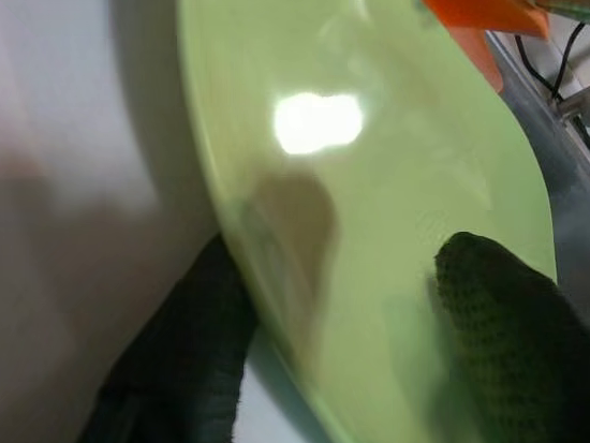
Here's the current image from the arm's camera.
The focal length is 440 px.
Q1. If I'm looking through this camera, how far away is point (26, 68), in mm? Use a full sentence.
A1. In this image, the depth of point (26, 68) is roughly 94 millimeters.

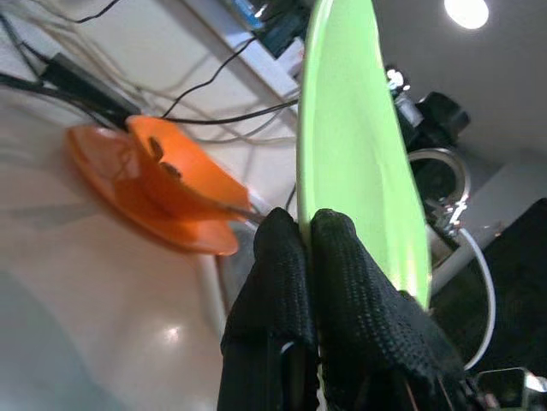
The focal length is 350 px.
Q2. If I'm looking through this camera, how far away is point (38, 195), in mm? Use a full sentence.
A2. In this image, the depth of point (38, 195) is roughly 273 millimeters.

